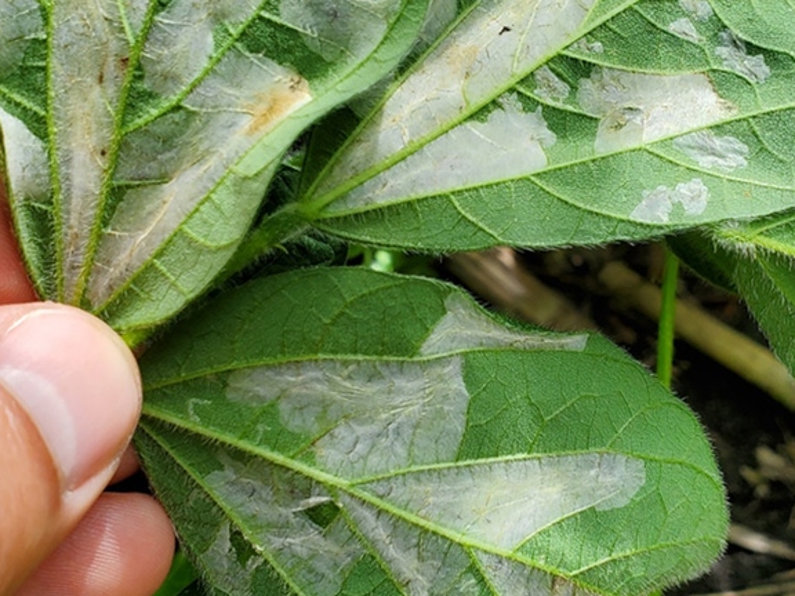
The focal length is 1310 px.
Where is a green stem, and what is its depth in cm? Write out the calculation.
Pixel: (667, 319)
Endpoints: (664, 386), (670, 251)
Apparent span = √((670 − 664)² + (386 − 251)²) = 135 px
Physical span ≈ 1.4 cm
Distance from the camera = focal length × physical span ÷ apparent span = 1310 × 1.4 ÷ 135 = 13.6 cm
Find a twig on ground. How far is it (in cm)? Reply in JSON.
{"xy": [755, 374], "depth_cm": 18.6}
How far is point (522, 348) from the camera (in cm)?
11.6
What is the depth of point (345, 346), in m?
0.116
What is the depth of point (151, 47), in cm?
10.7
